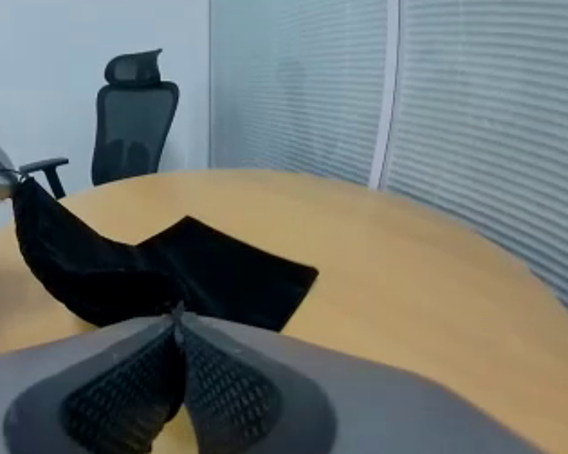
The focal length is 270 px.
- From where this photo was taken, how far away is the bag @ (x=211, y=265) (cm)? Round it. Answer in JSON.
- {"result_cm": 37}
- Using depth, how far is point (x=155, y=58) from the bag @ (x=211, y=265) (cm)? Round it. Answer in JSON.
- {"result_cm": 103}
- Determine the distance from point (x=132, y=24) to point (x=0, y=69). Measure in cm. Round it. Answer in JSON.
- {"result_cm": 80}
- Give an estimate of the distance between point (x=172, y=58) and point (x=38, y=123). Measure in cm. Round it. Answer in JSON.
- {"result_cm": 87}
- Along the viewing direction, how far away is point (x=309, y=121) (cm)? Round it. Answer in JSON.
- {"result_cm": 96}
